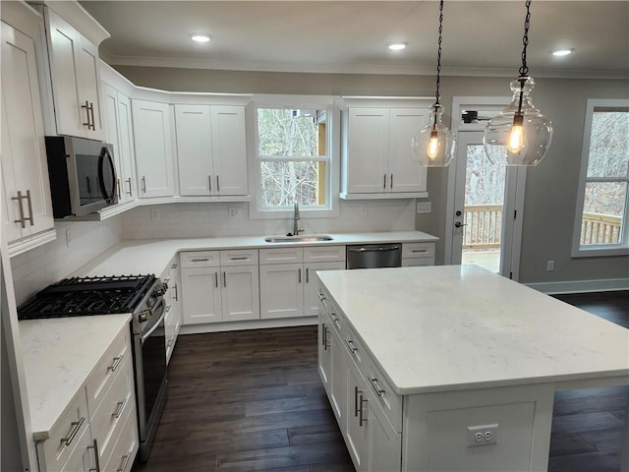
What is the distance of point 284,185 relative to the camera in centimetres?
454

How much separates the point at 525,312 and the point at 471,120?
3.26 m

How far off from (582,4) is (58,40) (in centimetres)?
319

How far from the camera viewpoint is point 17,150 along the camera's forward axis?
5.34 ft

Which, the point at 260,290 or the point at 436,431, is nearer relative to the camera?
the point at 436,431

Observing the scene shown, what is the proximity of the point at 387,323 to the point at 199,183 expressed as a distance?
2.75 meters

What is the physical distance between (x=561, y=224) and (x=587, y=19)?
280 centimetres

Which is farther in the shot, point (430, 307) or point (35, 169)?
point (430, 307)

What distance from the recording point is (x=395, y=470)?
4.82 feet

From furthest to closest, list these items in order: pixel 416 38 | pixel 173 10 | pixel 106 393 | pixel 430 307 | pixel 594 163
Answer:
pixel 594 163, pixel 416 38, pixel 173 10, pixel 430 307, pixel 106 393

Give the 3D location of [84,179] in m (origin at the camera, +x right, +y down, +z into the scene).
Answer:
(-1.20, -0.29, 2.09)

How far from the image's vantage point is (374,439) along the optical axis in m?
1.68

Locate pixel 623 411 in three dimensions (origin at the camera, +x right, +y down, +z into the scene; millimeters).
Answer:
(2084, 1183, 2719)

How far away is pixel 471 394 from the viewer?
4.63 feet

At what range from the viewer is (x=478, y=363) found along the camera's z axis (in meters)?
1.50

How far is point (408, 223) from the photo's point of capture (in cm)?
477

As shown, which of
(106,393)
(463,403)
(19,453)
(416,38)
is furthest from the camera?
(416,38)

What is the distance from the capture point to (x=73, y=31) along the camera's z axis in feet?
7.02

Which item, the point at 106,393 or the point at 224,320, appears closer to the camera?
the point at 106,393

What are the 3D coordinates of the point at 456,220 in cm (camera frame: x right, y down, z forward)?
(170, -18, 484)

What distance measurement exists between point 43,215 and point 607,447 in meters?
3.28

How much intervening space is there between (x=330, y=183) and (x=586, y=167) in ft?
10.6

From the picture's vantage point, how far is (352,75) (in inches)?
172
